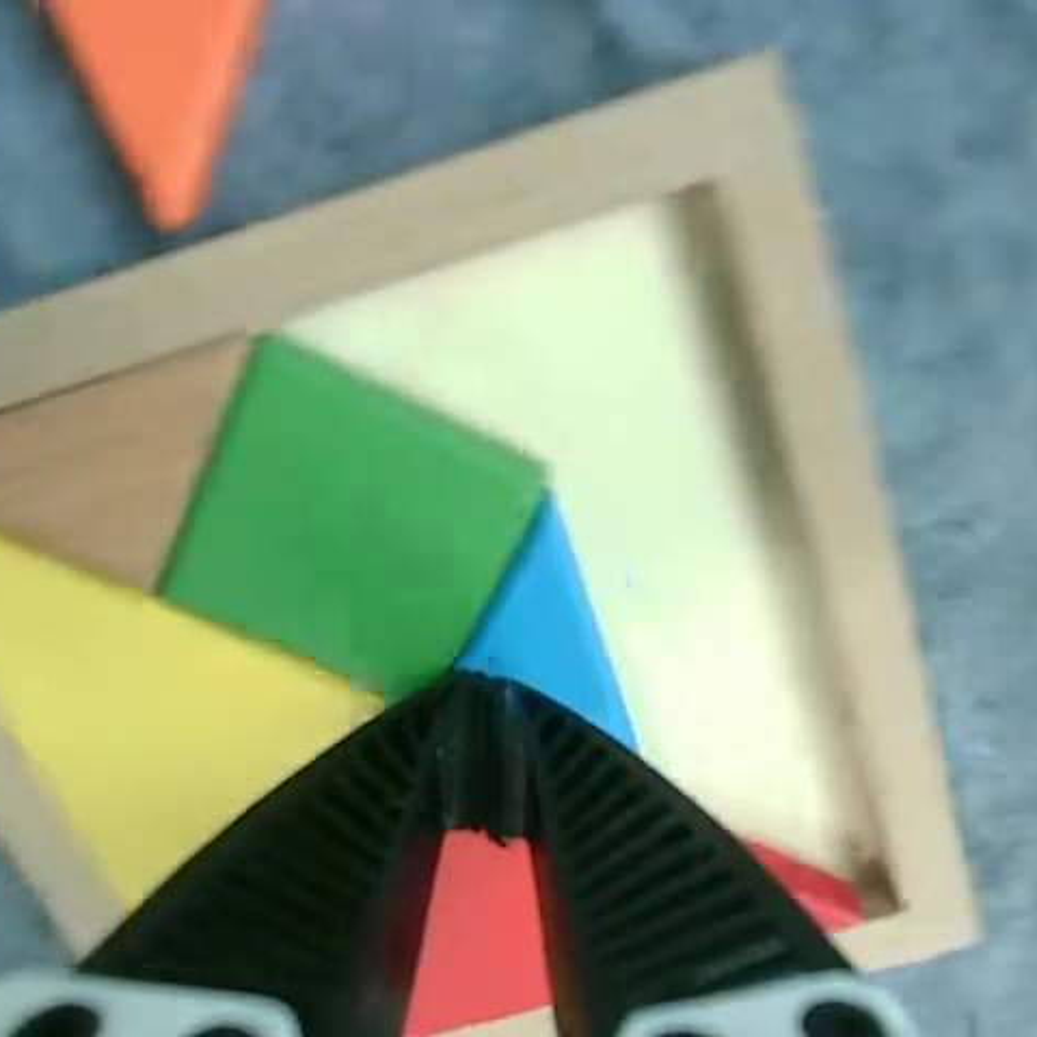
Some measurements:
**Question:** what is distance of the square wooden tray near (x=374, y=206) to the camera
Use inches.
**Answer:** about 3.8 in

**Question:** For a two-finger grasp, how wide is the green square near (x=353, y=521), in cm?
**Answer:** about 3.5 cm

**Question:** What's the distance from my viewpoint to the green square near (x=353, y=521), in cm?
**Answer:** about 10.9 cm

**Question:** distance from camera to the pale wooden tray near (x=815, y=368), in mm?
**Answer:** about 106 mm

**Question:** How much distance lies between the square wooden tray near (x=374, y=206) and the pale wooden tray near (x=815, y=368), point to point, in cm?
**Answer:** about 4.9 cm

